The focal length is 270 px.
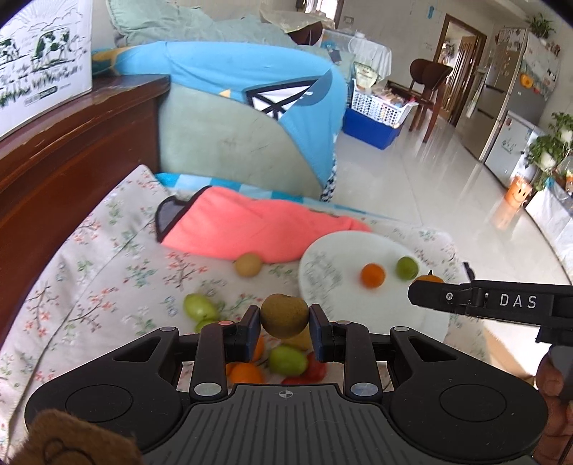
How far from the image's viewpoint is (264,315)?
0.467 feet

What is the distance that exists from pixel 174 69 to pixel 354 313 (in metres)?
0.458

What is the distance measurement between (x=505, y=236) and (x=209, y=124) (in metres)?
1.700

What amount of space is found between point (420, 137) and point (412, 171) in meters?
1.042

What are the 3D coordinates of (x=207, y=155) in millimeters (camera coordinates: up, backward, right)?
(164, -443, -143)

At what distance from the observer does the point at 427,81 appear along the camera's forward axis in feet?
6.103

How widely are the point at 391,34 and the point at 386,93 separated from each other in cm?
307.1

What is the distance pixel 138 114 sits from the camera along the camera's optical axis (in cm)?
33.1

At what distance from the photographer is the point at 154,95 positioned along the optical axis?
1.083ft

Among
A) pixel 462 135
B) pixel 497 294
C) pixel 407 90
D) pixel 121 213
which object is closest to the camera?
pixel 497 294

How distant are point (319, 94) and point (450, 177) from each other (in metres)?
1.753

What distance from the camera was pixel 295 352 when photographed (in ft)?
0.730

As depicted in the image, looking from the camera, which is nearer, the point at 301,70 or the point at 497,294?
the point at 497,294

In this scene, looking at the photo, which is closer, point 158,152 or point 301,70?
point 301,70

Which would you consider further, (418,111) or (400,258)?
(418,111)

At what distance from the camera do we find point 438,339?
0.265m

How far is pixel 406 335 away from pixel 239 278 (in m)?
0.234

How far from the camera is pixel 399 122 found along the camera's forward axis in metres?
1.490

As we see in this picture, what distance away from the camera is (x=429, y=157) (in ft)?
6.025

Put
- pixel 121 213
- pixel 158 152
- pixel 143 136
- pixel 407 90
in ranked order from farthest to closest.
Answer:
pixel 407 90 → pixel 158 152 → pixel 143 136 → pixel 121 213

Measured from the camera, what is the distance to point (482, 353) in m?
0.275

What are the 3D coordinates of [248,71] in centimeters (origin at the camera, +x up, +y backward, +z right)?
(26.5, -33.5, -5.8)

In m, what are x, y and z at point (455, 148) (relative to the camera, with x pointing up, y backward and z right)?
(1.113, -2.411, 1.873)
